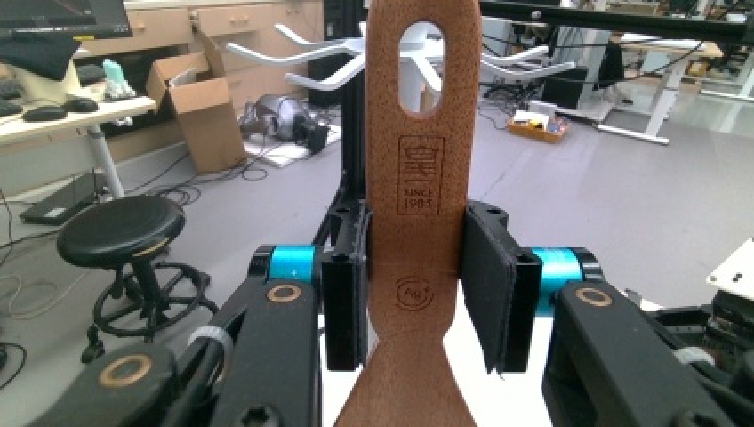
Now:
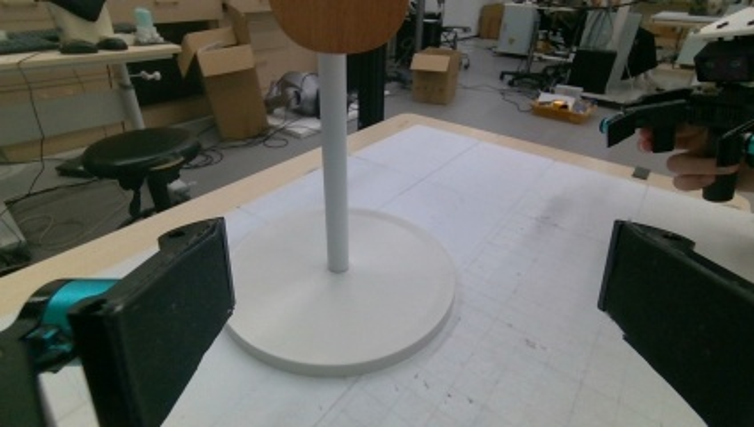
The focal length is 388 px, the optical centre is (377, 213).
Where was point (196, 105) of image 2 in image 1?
[168, 132]
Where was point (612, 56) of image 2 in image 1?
[583, 74]
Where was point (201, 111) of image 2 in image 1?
[174, 137]
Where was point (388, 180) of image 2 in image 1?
hidden
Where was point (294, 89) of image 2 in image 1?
[271, 116]
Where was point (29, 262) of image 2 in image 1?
[2, 338]
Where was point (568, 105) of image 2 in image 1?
[542, 125]
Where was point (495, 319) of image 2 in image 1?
out of view
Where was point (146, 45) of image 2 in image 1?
[118, 100]
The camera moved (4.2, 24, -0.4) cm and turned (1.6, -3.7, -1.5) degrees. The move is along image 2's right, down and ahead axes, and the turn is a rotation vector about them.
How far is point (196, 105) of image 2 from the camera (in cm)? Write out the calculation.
In image 1: (168, 132)
Lens distortion: small
Corrected for the turn = (168, 132) rotated by (-1.6, 3.7, 1.5) degrees = (202, 141)
Parallax in y = 141 - 105 = 36 px
Pixels from centre = 141 - 213 = -72 px
Depth = (focal length * move down - pixels from centre * move ahead) / parallax = (388 * 24 - (-72) * (-0.4)) / 36 = (9312 - 28.8) / 36 = 9283.2 / 36 = 257.9 cm
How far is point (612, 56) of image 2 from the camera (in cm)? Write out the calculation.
In image 1: (583, 74)
Lens distortion: small
Corrected for the turn = (583, 74) rotated by (-1.6, 3.7, 1.5) degrees = (618, 87)
Parallax in y = 87 - 56 = 31 px
Pixels from centre = 87 - 213 = -126 px
Depth = (focal length * move down - pixels from centre * move ahead) / parallax = (388 * 24 - (-126) * (-0.4)) / 31 = (9312 - 50.4) / 31 = 9261.6 / 31 = 298.8 cm
